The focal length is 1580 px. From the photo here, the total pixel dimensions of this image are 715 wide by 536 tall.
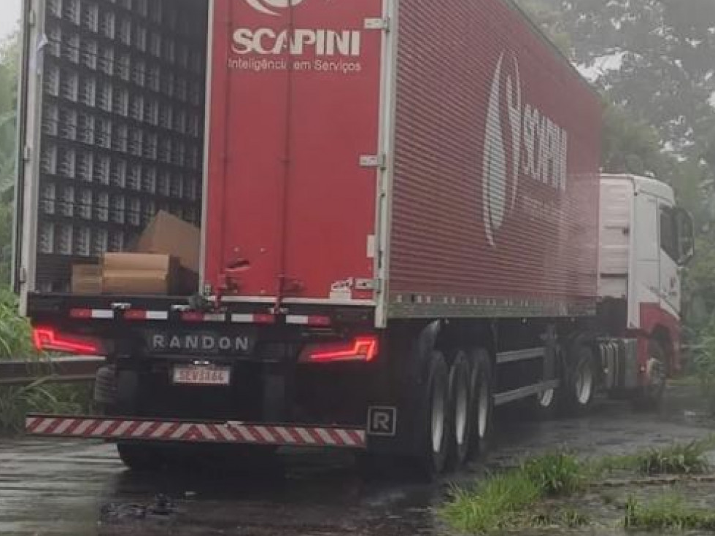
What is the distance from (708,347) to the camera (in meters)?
20.3

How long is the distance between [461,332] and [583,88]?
6.32 m

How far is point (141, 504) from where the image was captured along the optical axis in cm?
1047

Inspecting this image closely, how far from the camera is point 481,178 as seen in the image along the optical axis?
44.1 ft

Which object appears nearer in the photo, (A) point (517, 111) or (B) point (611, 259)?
(A) point (517, 111)

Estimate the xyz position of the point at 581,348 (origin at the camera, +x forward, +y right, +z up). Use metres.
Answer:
(19.36, 2.77, -1.00)

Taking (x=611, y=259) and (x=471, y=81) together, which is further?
(x=611, y=259)

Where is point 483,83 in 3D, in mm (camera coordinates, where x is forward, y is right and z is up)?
(13384, 1073, 1577)

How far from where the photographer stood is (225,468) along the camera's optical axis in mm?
12848

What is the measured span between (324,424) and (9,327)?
5268mm

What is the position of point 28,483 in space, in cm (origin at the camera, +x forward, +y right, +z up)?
(1174, -239, -156)

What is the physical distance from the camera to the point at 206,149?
11.0m

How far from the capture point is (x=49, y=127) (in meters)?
11.4

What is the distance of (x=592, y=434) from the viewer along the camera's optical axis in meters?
17.0

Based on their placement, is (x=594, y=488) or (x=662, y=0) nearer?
(x=594, y=488)

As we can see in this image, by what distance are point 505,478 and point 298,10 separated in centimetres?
350

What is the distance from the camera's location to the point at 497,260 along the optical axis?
1408cm

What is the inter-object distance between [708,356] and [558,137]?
4.43m

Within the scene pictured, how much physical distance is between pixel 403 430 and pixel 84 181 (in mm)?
3028

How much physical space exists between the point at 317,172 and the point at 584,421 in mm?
8978

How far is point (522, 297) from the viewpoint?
49.7ft

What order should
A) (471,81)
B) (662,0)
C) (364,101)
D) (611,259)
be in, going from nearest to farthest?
(364,101) < (471,81) < (611,259) < (662,0)

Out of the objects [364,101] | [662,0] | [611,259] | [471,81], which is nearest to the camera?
[364,101]
